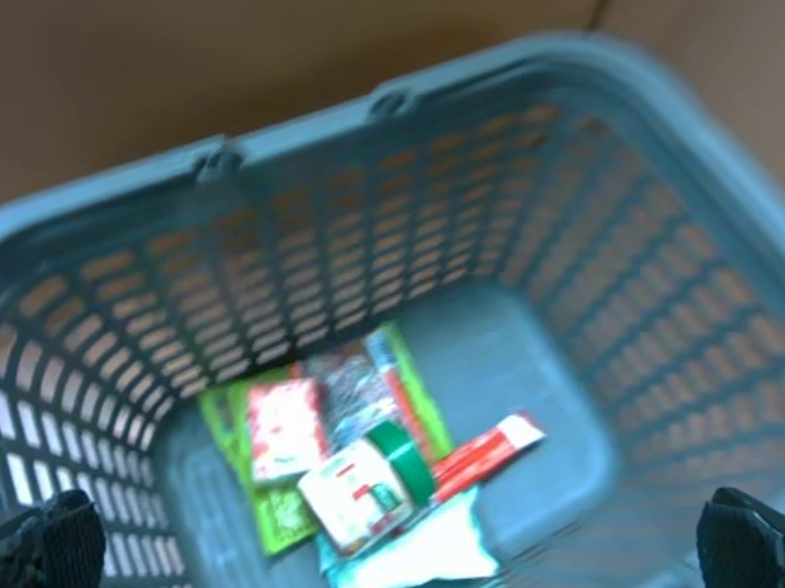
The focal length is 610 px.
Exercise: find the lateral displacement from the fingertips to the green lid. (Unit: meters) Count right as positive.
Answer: -0.011
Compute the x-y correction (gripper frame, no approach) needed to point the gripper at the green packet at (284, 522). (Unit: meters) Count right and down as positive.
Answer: [-0.091, 0.274]
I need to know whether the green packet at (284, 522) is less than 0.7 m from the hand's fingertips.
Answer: yep
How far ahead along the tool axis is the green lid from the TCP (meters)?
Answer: 0.280
